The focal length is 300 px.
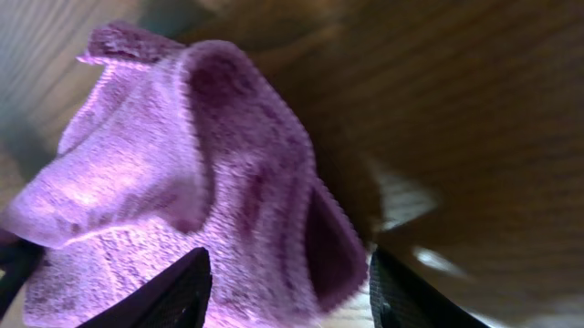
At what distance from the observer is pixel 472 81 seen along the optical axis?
69 mm

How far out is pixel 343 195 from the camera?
0.314ft

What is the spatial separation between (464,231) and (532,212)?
0.016 meters

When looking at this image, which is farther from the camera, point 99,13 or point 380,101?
point 99,13

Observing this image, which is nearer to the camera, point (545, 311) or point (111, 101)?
point (545, 311)

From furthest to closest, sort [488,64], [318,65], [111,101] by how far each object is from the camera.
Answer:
[111,101]
[318,65]
[488,64]

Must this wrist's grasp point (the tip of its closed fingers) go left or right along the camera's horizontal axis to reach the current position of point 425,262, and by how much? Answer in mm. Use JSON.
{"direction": "right", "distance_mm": 41}

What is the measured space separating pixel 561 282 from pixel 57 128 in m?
0.257

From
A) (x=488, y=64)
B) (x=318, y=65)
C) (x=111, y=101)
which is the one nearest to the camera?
(x=488, y=64)

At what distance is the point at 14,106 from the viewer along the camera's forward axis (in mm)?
222

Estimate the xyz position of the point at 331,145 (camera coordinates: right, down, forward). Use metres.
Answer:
(0.013, -0.005, 0.093)

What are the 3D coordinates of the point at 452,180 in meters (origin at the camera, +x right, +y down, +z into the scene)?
(0.043, 0.005, 0.078)

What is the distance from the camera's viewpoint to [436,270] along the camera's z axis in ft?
0.283

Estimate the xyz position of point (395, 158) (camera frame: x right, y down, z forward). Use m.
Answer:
(0.030, -0.001, 0.084)

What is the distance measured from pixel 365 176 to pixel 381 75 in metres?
0.030

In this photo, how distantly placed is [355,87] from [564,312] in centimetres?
7.7

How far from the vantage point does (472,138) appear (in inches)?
2.86

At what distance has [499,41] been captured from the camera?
65 mm

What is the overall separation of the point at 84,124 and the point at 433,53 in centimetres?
15.7

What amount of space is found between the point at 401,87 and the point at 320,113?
0.025m

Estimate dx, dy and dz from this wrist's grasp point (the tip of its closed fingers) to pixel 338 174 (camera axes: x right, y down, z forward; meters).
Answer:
(0.016, -0.031, 0.000)

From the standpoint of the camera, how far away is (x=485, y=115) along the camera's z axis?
7.0 centimetres

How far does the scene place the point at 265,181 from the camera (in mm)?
94

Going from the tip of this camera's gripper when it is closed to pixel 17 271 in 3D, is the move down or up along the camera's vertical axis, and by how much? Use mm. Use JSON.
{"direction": "down", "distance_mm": 45}

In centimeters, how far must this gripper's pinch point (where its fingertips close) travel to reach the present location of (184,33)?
9.5

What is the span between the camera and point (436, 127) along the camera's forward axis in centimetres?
7.6
